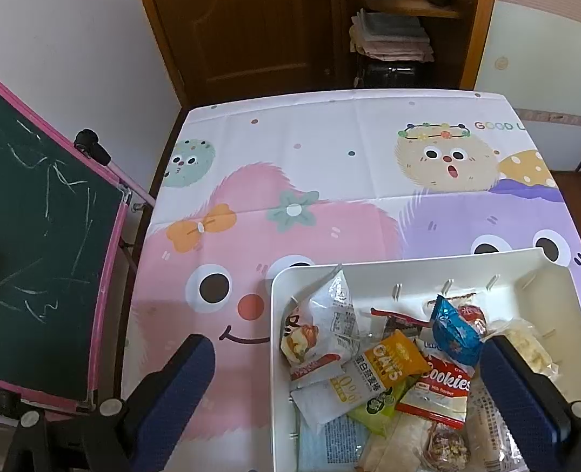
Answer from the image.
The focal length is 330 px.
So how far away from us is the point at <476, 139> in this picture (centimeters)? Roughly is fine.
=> 48 centimeters
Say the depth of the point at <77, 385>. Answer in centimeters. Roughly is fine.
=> 48 centimeters
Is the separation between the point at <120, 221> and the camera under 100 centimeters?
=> yes
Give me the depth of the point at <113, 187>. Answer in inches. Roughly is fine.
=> 27 inches
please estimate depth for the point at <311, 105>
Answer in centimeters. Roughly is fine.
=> 57 centimeters
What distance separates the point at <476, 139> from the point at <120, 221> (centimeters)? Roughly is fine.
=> 73 centimeters
